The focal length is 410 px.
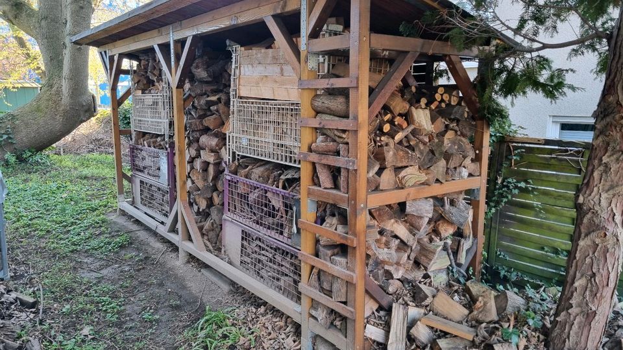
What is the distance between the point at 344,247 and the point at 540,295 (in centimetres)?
167

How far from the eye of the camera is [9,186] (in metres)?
8.02

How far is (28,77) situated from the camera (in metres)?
19.8

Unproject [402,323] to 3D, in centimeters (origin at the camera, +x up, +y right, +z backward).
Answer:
(-102, 63, -279)

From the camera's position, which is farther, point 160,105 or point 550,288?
point 160,105

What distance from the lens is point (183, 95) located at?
16.1 feet

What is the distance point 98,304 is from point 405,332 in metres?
2.98

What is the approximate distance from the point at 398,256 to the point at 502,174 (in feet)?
5.92

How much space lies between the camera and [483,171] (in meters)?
3.72

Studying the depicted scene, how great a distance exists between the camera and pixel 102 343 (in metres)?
3.38

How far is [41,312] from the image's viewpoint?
3.65 m

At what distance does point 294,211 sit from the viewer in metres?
3.32

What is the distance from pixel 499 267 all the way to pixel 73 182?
8.42m

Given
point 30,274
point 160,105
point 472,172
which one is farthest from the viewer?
point 160,105

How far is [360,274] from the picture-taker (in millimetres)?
2656

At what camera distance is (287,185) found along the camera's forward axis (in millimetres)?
3543

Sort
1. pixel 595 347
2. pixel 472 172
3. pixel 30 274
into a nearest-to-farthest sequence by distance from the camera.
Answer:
1. pixel 595 347
2. pixel 472 172
3. pixel 30 274

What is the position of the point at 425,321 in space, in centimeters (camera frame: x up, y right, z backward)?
(-100, 78, -279)

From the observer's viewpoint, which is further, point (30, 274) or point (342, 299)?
point (30, 274)

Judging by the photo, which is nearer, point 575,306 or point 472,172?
point 575,306

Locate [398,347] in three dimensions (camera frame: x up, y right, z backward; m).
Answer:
(-1.16, 0.58, -2.72)

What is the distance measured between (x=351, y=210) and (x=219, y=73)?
2.97 meters

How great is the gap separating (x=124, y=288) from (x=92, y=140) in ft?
35.1
